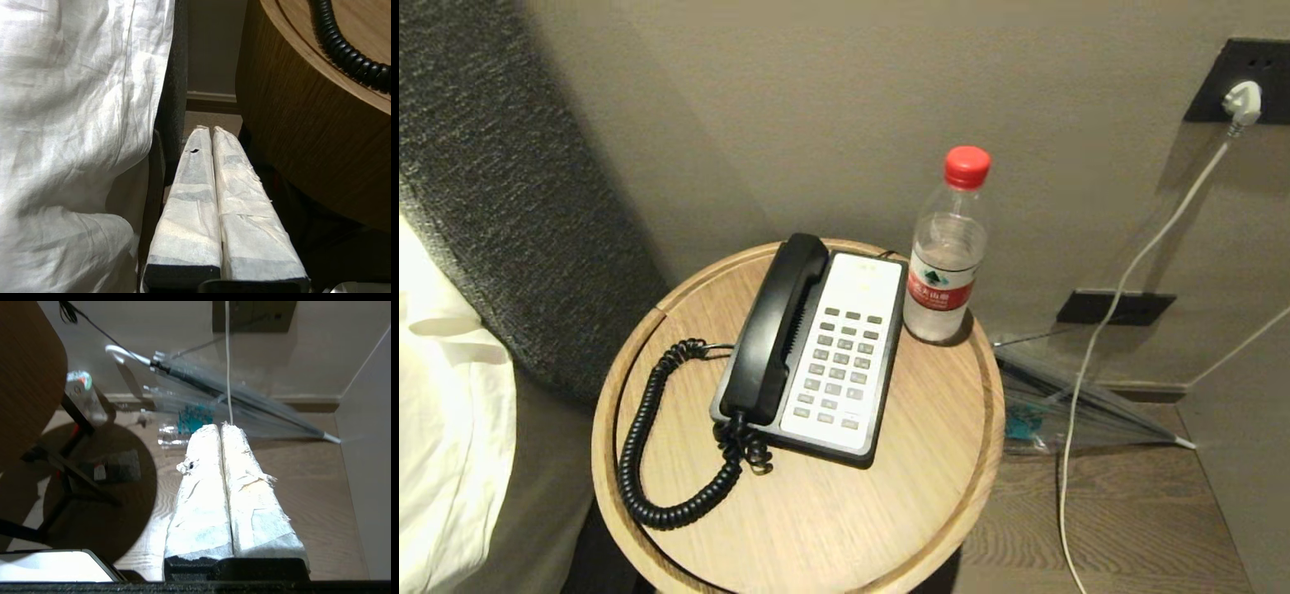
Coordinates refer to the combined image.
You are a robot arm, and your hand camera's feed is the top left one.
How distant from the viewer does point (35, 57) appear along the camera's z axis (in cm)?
18.3

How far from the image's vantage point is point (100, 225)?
234 millimetres

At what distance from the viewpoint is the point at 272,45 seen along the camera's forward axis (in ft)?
0.922

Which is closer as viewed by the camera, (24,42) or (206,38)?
(24,42)

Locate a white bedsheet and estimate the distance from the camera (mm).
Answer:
(15,133), 168 mm

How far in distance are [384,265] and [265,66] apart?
707mm

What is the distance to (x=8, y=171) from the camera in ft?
0.526

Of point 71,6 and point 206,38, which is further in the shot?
point 206,38

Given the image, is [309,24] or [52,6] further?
[309,24]

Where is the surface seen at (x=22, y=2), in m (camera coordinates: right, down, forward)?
(-0.106, -0.088, 0.179)

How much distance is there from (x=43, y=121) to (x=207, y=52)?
2.451ft

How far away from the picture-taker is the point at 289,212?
2.603 feet

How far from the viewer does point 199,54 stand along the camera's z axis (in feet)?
2.897

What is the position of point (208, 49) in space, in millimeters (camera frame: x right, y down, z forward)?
(35, -276, 863)

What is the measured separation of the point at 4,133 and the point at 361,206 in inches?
13.05

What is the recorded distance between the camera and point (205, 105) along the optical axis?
1036 millimetres

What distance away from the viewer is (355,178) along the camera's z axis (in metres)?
0.294

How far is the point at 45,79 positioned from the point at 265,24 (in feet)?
0.645
